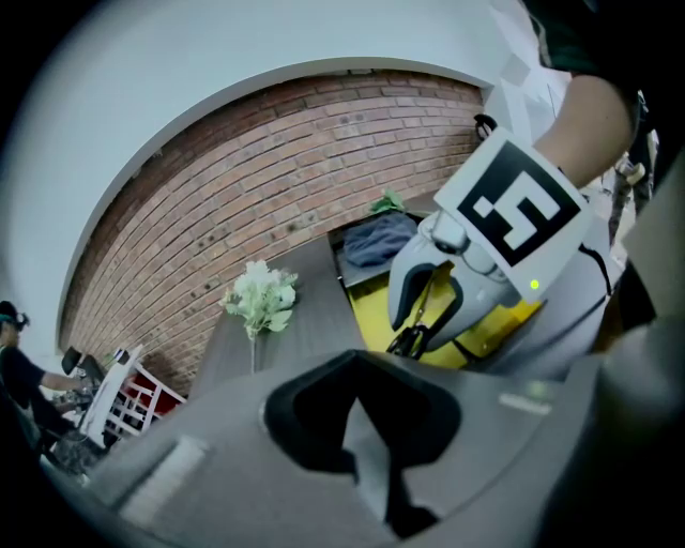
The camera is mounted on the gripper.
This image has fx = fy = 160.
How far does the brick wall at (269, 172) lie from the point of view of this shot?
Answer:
56.5 cm
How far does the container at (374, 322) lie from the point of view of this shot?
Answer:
23.9 cm
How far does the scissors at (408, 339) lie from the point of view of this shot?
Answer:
15.7 cm
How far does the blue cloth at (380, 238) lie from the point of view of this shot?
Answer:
26.8 cm
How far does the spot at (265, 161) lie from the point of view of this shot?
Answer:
54.1 cm
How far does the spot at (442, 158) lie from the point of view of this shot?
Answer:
75.5 cm
